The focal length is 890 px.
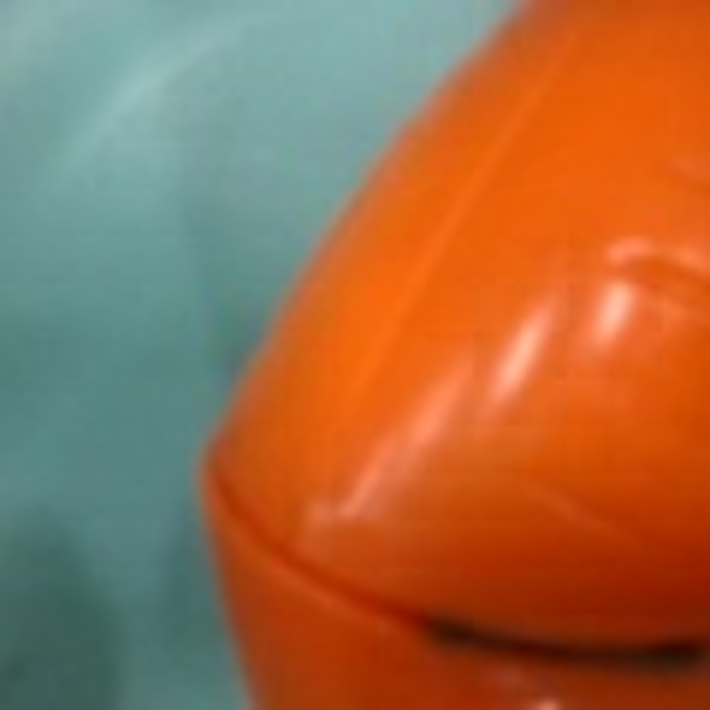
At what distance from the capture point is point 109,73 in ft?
0.220

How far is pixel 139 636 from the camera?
82 millimetres

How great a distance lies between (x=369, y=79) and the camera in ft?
0.223

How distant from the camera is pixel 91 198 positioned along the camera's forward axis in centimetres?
7.1

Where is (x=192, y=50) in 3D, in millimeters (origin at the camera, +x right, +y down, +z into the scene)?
(-14, -25, 67)

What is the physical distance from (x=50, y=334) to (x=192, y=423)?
0.014 m

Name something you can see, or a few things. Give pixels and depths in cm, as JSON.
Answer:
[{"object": "teal dish", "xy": [103, 298], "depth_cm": 7.4}]

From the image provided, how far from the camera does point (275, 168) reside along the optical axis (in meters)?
0.070

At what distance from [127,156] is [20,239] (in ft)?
0.036

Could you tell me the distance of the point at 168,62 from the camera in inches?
2.65

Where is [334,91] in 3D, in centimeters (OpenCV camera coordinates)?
(-0.4, -2.2, 6.8)

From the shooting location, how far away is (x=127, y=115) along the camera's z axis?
6.8cm

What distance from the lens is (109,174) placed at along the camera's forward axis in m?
0.070
